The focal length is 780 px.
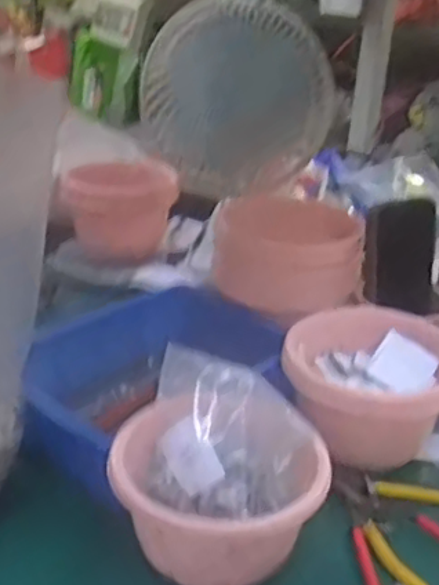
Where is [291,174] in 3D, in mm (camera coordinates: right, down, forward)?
(91, -148, 984)

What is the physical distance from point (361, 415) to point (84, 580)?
0.26 m

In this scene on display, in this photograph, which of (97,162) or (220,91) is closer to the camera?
(220,91)

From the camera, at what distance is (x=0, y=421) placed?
1.955ft

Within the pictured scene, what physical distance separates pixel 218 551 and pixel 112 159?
0.63 m

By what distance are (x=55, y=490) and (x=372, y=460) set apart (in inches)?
10.78

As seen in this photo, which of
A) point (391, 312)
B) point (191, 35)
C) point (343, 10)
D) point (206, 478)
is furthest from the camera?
point (343, 10)

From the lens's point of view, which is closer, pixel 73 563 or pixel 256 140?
pixel 73 563

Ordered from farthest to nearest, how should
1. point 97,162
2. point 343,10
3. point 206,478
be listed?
point 343,10 → point 97,162 → point 206,478

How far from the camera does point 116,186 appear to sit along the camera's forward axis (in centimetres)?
101.5

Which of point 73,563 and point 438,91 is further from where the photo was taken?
point 438,91

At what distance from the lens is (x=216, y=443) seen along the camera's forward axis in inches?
22.45

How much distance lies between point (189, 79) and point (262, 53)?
91 millimetres

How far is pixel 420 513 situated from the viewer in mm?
621

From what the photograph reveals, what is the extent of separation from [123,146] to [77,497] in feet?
1.72

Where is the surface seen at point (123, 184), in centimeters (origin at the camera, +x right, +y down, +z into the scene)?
(-12.3, -13.9, 101.7)

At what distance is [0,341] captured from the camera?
23.12 inches

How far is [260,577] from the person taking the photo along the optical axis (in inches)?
20.58

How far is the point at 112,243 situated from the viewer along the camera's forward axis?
41.84 inches

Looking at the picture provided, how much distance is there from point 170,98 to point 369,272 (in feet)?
1.10

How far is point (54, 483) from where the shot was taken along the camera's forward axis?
0.62m

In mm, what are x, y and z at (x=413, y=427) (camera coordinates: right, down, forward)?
(170, 118, 677)

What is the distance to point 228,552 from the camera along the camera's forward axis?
20.16 inches
